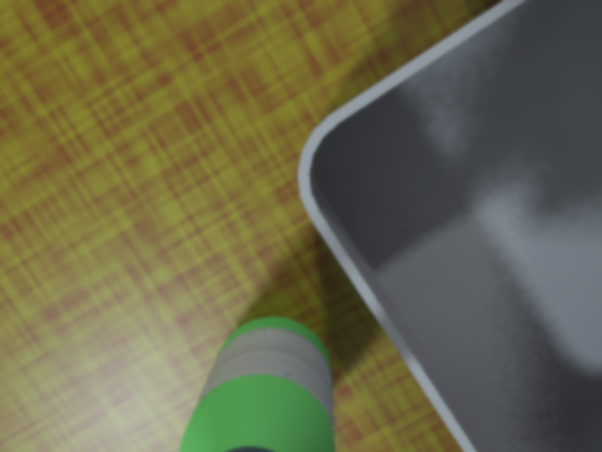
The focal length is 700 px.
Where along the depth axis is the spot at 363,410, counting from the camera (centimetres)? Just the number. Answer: 28.4
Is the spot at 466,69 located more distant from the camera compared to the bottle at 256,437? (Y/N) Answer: Y.
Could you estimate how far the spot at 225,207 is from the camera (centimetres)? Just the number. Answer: 27.3
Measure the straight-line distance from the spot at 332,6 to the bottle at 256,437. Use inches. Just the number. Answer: 6.2
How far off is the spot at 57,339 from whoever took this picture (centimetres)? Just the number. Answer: 28.3
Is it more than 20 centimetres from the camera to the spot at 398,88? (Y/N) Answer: Y.
